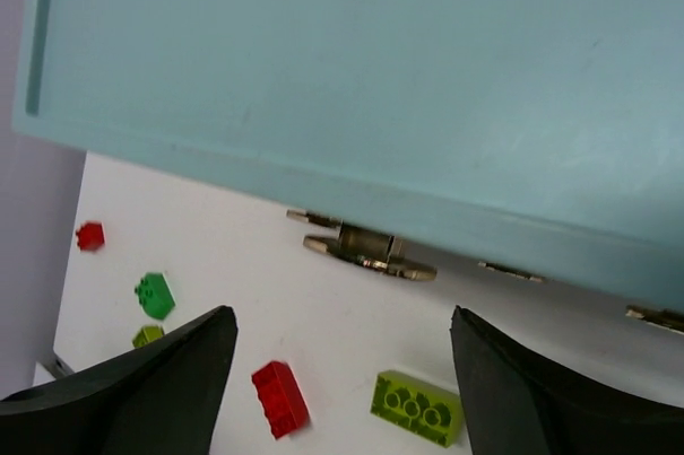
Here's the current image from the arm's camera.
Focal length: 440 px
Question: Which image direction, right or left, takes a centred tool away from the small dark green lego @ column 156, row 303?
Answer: right

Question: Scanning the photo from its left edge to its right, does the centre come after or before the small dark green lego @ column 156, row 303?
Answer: after

